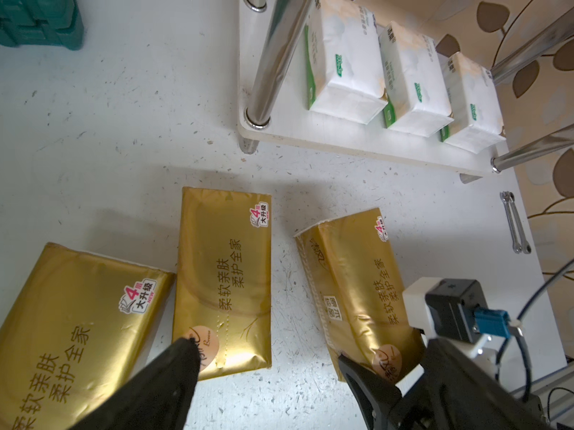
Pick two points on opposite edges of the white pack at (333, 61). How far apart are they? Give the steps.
Actual size ≈ 9.2 cm
Edges: (306, 63), (380, 59)
Size in pixels = √((380 − 306)² + (63 − 59)²) = 74 px
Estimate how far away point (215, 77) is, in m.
0.333
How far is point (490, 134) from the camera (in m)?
0.380
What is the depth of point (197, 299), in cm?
19.8
